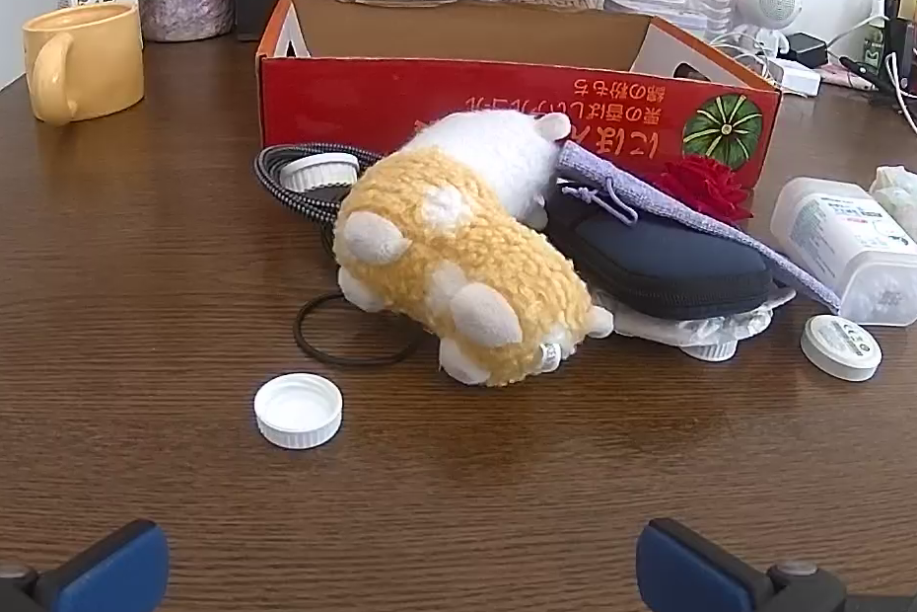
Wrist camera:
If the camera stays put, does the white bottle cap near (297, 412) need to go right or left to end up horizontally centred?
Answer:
right
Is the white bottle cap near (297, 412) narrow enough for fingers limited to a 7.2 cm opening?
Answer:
yes
